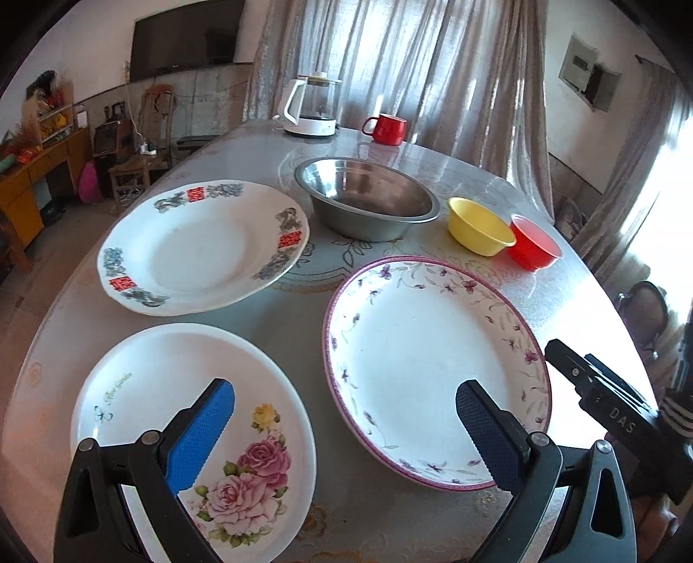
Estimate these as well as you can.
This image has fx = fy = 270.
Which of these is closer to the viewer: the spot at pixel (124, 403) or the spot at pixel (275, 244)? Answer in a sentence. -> That would be the spot at pixel (124, 403).
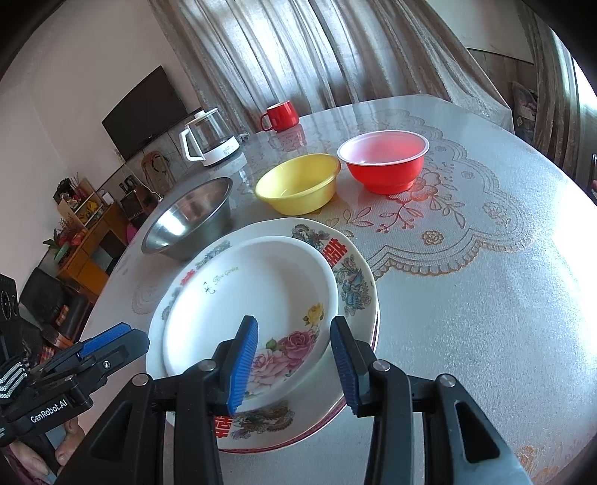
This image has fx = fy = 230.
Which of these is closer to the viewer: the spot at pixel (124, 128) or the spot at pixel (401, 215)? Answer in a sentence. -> That would be the spot at pixel (401, 215).
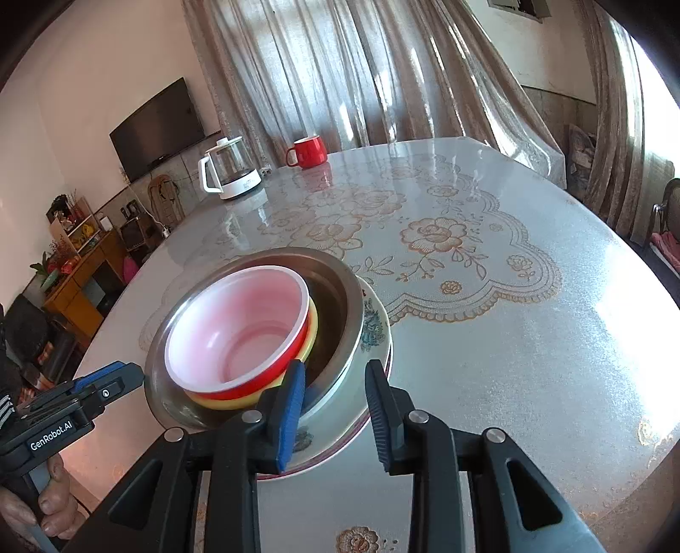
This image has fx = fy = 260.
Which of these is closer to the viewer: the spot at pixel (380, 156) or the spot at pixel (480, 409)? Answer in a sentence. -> That would be the spot at pixel (480, 409).
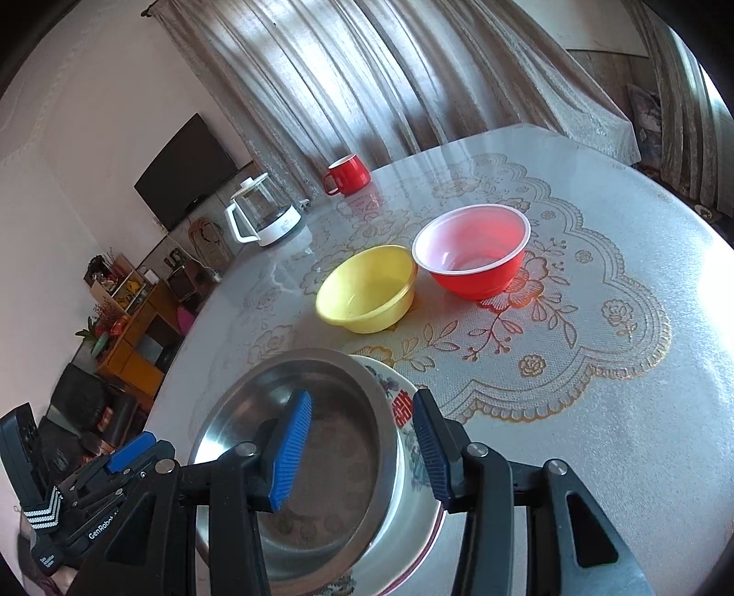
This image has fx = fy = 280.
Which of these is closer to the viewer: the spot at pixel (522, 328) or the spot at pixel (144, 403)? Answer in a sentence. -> That would be the spot at pixel (522, 328).
